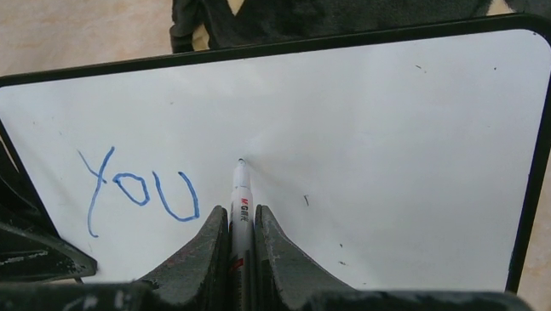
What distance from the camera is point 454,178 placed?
184 mm

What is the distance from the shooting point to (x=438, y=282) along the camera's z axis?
217mm

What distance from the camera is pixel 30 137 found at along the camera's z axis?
21.8cm

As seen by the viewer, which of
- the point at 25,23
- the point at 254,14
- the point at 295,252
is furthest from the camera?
the point at 25,23

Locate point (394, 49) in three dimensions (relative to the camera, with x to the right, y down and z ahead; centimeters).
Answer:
(5.0, -4.5, 16.0)

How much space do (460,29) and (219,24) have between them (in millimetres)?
256

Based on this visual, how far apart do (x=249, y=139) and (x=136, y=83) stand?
0.214 ft

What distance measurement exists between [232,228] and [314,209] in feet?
0.321

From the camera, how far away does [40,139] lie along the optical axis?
0.218 meters

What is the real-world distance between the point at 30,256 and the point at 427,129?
0.890ft

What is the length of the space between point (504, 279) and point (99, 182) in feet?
0.800

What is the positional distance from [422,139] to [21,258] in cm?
27.4

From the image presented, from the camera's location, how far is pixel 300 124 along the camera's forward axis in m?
0.184

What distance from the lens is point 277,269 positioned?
0.082 m

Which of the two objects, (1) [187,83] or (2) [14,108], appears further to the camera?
(2) [14,108]

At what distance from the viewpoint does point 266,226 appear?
0.376 feet

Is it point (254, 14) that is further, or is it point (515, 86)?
point (254, 14)

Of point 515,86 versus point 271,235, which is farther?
point 515,86

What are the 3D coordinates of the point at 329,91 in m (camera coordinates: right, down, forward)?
(0.025, -0.030, 0.173)

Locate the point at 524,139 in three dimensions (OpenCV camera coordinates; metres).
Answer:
(0.110, -0.007, 0.168)

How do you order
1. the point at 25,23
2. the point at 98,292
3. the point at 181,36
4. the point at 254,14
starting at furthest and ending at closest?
the point at 25,23 → the point at 181,36 → the point at 254,14 → the point at 98,292

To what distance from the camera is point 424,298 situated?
0.111ft

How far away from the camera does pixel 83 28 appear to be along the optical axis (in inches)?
20.29
